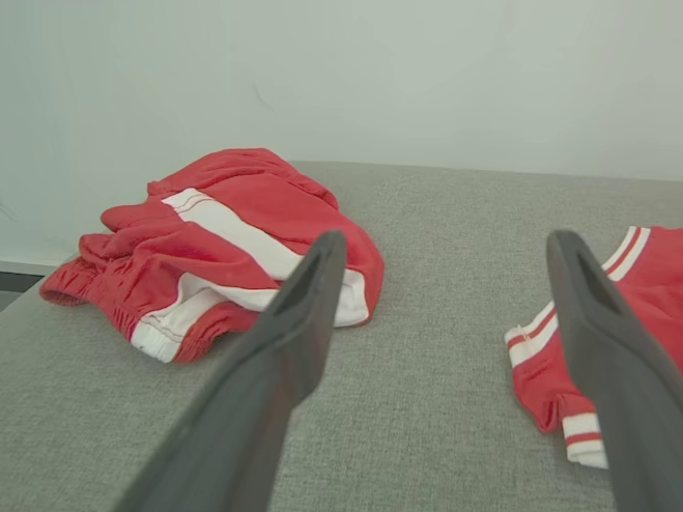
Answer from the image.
Depth estimate for the spot at pixel 239,107, please.
Options: 34.2 cm | 274.9 cm | 137.2 cm | 68.5 cm
-> 68.5 cm
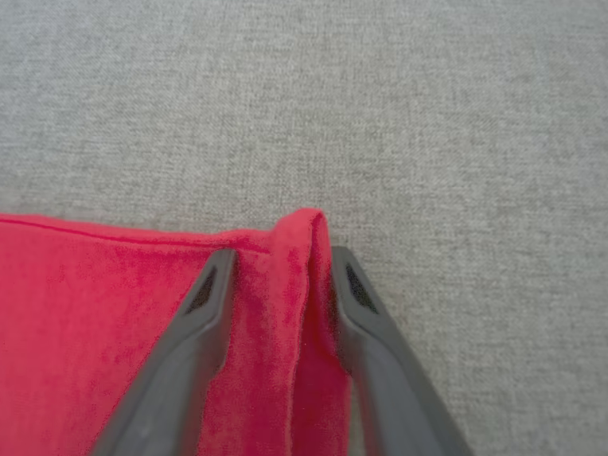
Depth estimate for the spot at pixel 318,192, please.
Options: 5.4 cm | 10.6 cm
-> 10.6 cm
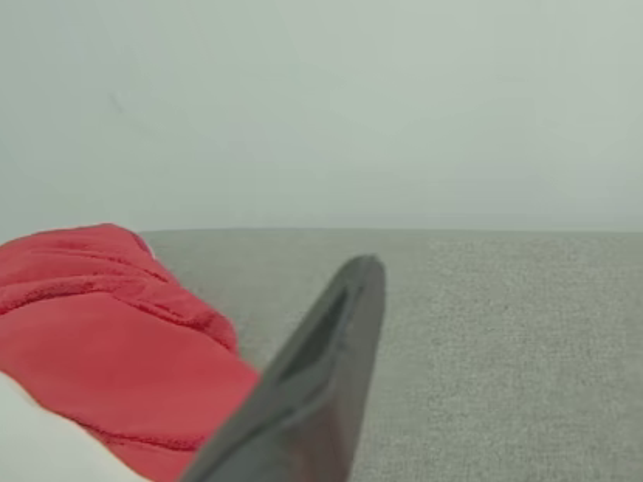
Depth estimate for the spot at pixel 417,333, please.
Options: 211.2 cm | 33.7 cm | 62.1 cm | 114.5 cm
-> 33.7 cm
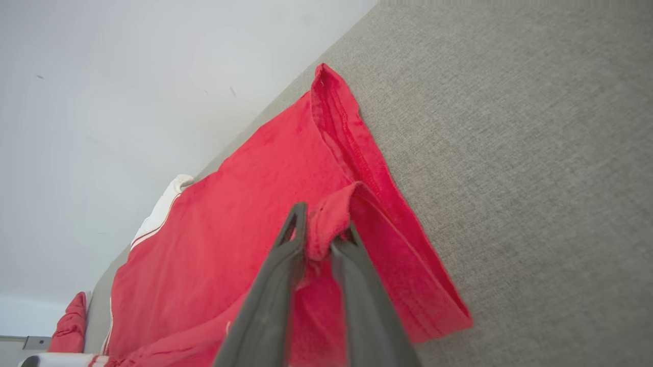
Depth estimate for the spot at pixel 176,137, please.
Options: 90.2 cm | 50.3 cm
-> 50.3 cm
